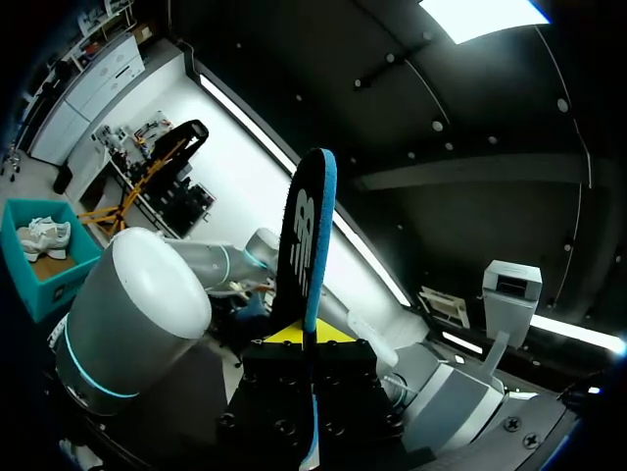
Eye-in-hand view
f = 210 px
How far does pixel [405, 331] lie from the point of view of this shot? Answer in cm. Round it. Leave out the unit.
435
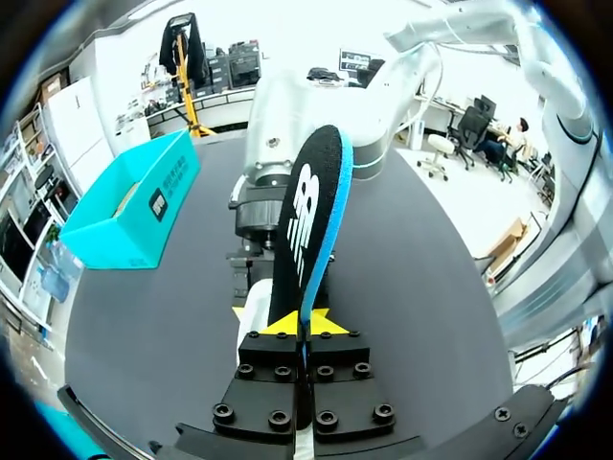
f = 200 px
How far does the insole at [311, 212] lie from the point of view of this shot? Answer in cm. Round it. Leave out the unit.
10
